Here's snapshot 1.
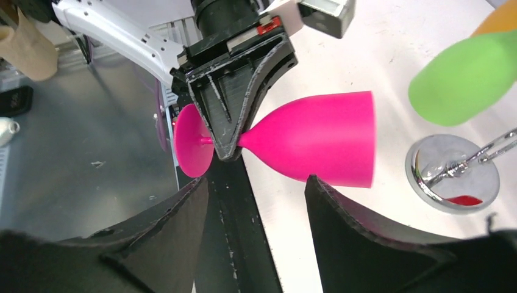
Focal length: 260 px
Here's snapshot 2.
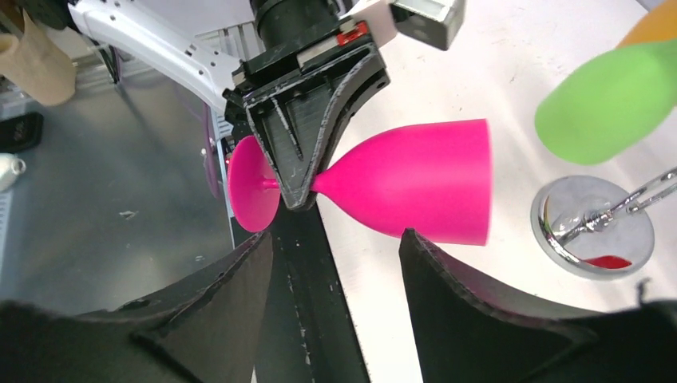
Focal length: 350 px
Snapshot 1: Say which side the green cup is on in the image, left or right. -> right
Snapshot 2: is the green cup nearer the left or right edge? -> right
